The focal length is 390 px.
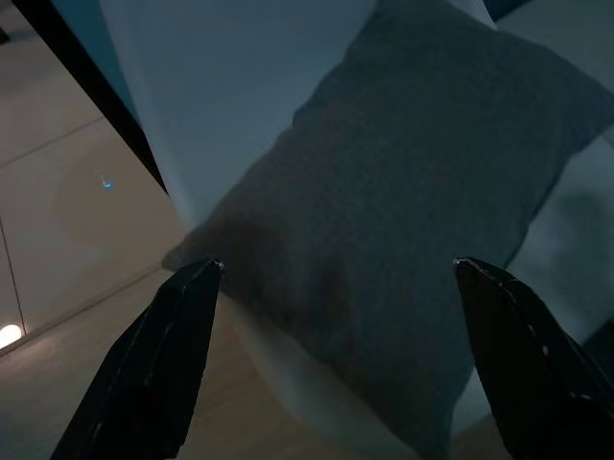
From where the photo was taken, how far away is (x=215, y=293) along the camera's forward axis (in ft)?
0.356

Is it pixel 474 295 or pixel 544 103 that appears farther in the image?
pixel 544 103

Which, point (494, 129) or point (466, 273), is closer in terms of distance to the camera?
point (466, 273)

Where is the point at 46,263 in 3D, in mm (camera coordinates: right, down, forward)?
(-580, 80, 861)

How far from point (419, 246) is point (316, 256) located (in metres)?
0.078

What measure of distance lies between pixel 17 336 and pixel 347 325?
0.826 meters

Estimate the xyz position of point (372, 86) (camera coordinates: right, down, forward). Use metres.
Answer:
(0.059, -0.132, 0.368)

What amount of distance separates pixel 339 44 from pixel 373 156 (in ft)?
0.492

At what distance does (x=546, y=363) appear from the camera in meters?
0.071

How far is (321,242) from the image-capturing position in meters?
0.292

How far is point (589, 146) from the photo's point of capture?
1.278 feet

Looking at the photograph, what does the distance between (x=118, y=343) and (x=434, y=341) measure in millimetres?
247

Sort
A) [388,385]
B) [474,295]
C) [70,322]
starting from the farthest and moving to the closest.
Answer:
1. [70,322]
2. [388,385]
3. [474,295]

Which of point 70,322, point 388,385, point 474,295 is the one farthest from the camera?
point 70,322

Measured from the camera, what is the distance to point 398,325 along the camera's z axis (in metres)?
0.280

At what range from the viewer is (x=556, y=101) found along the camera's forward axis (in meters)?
0.356

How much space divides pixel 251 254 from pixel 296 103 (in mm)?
166

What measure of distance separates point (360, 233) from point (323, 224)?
0.092 feet

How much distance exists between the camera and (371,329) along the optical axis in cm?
28.0

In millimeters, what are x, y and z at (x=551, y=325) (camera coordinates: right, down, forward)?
(47, 19, 77)

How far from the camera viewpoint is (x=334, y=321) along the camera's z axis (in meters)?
0.286

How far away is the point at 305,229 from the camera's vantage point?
11.71 inches
